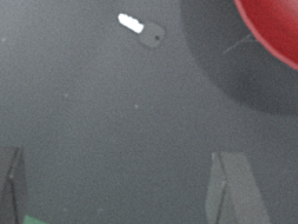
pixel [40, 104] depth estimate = 41.5cm.
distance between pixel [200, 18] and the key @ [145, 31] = 4.8cm.
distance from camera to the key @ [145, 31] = 39.4cm.
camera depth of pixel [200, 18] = 39.5cm.
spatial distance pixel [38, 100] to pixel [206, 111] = 15.5cm.
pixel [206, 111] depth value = 41.5cm.
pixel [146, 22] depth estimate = 39.2cm.
